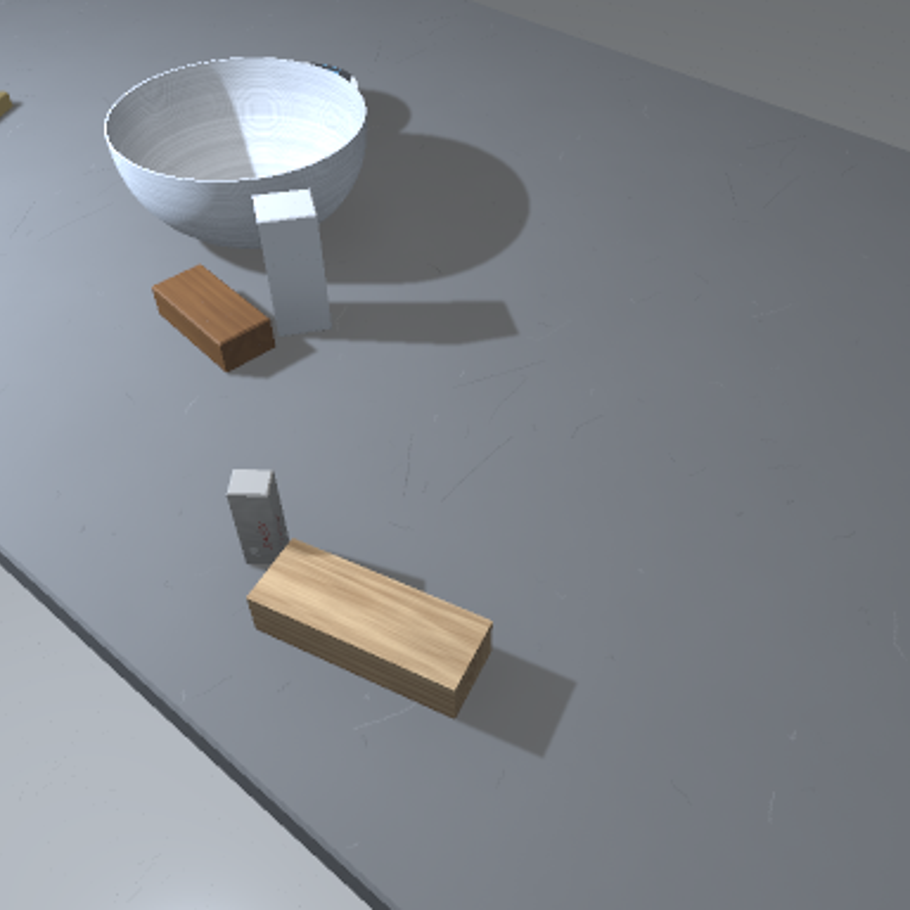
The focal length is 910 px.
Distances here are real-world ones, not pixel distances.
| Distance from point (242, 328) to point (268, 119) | 223 mm |
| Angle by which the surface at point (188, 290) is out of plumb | 90° |
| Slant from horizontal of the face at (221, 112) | 68° |
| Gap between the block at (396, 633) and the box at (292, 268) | 175 mm |
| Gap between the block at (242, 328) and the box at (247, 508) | 124 mm |
